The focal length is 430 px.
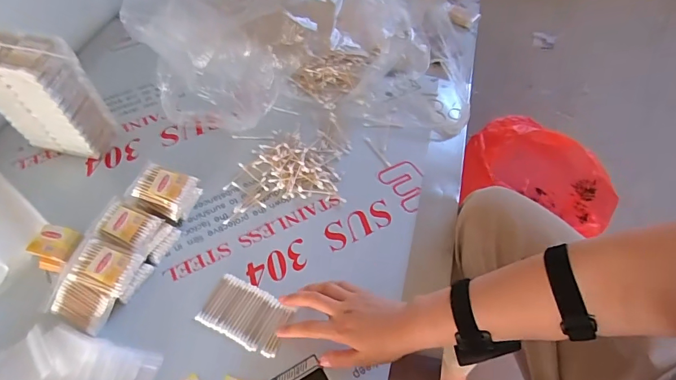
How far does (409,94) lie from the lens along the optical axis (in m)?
0.818

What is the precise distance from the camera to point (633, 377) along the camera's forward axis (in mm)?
433

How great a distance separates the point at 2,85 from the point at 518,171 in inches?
44.62

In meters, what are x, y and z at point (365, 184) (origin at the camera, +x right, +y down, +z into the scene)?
(0.043, -0.009, 0.696)

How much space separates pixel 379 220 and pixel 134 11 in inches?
19.23

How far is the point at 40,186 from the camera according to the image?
66.8cm

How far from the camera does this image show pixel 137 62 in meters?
0.894

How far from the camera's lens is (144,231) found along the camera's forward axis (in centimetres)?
57.4

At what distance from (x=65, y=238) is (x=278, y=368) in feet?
1.102

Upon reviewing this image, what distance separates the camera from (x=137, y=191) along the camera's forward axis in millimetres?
596

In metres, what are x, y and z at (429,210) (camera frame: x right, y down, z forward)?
(0.143, 0.033, 0.678)

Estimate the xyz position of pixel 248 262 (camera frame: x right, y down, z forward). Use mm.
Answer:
(-126, 102, 612)

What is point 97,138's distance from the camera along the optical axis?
2.220ft

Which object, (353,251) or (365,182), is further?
(365,182)

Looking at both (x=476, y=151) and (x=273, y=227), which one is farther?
(x=476, y=151)

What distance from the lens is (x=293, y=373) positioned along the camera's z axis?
0.530 m

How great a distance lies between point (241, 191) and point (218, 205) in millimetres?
41

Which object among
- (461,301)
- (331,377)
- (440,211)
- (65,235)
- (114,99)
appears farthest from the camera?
(114,99)

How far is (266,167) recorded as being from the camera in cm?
69.1

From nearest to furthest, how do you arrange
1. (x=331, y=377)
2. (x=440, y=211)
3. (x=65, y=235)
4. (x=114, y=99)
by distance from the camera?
(x=331, y=377)
(x=65, y=235)
(x=440, y=211)
(x=114, y=99)

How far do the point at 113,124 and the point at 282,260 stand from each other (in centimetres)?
37.1

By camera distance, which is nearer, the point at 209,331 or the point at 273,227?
the point at 209,331

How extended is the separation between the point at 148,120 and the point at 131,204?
21.6 cm
